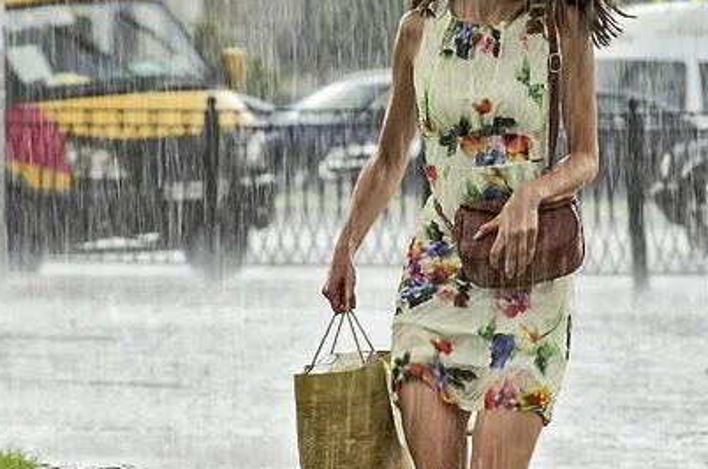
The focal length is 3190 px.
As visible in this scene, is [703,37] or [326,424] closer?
[326,424]

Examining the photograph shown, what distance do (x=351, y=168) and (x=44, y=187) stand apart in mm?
4977

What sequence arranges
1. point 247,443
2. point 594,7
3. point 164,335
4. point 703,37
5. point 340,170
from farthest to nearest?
point 703,37 > point 340,170 > point 164,335 > point 247,443 > point 594,7

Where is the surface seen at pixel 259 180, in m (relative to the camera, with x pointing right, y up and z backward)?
(-0.71, 0.40, -23.91)

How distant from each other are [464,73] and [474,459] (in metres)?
0.74

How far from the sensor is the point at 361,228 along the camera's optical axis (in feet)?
20.8

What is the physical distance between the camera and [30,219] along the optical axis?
76.3ft

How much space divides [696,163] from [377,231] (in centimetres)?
420

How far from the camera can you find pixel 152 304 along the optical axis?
20535 mm

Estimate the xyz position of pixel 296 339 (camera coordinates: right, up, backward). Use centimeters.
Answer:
(-32, -59, -1806)

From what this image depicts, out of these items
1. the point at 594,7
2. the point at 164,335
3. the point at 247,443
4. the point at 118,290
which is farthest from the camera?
the point at 118,290

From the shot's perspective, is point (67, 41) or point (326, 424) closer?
point (326, 424)

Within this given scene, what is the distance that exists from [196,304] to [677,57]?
14887 mm

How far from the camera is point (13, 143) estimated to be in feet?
77.5

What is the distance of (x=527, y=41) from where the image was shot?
6.15m

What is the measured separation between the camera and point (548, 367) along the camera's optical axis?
609cm

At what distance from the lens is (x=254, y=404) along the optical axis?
14268 mm

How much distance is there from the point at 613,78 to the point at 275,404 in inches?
867

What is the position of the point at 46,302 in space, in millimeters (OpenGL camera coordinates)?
(-1963, -433, -20299)

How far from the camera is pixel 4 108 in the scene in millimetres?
21781

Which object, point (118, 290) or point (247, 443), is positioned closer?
point (247, 443)

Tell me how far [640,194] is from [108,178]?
396 cm

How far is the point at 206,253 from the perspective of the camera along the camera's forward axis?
2312cm
